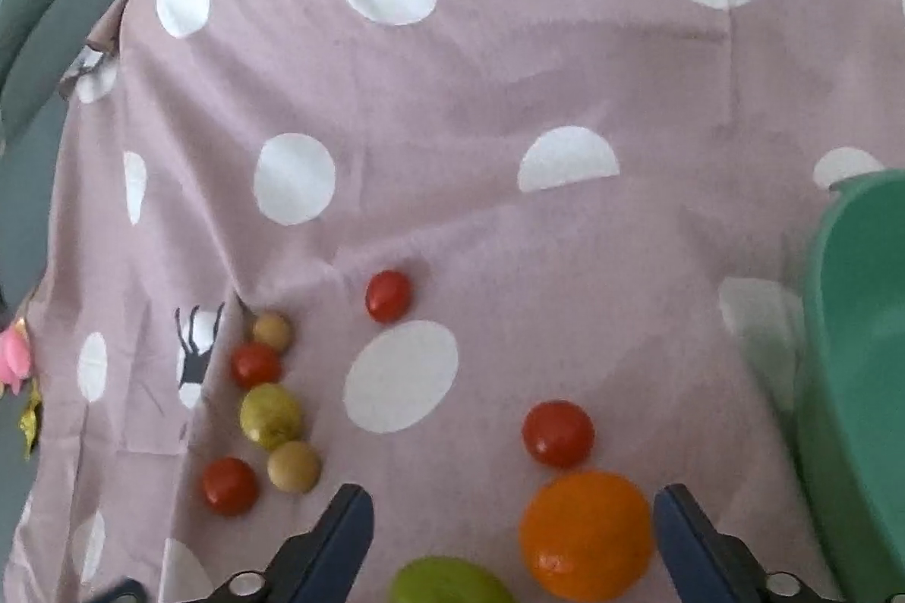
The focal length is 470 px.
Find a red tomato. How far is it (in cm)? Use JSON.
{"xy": [556, 430], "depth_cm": 17.9}
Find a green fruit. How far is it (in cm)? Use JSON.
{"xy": [446, 601], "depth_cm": 14.2}
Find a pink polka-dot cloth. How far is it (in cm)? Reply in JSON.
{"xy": [581, 88], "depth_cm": 26.2}
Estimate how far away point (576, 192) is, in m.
0.249
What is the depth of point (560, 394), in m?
0.211
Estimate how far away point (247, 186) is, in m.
0.289
